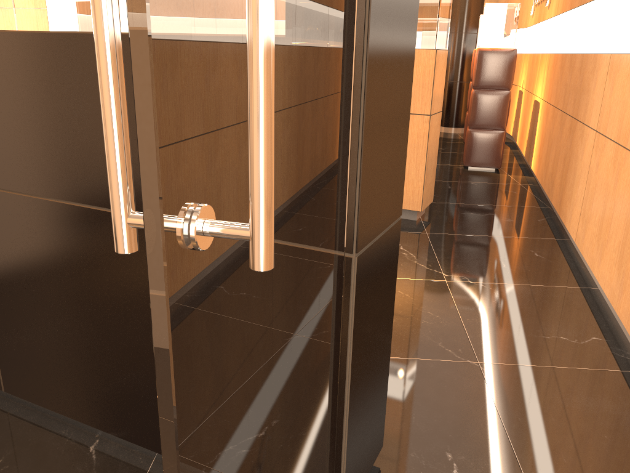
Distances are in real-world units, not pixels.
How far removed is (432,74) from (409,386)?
284 centimetres

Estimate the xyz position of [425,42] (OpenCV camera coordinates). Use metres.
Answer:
(0.88, -1.55, 4.37)

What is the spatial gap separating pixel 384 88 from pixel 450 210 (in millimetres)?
4013

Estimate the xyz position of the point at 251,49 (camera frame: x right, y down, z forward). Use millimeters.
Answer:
(-54, -159, 466)

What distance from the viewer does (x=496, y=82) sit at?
6.70 m

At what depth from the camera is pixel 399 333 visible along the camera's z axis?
292 cm

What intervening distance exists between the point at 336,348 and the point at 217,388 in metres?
0.79

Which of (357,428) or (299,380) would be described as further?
(357,428)

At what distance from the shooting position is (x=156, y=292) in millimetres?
497

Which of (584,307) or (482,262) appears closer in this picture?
(584,307)

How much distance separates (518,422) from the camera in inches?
88.1

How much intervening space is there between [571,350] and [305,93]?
2.48 m

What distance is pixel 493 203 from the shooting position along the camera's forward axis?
5509mm

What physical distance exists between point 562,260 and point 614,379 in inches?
63.7

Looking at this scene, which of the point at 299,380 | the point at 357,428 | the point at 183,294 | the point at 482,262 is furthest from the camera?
the point at 482,262

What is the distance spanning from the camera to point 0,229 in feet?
6.41

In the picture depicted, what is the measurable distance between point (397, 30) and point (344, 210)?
483 mm

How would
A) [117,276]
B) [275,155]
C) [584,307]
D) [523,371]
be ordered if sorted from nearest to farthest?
[275,155] < [117,276] < [523,371] < [584,307]

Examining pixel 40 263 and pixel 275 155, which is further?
pixel 40 263

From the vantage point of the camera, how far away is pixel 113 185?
542mm

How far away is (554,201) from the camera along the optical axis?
5.05m

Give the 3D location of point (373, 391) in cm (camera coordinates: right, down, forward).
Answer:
(19, 49, 174)

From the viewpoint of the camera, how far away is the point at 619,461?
80.1 inches
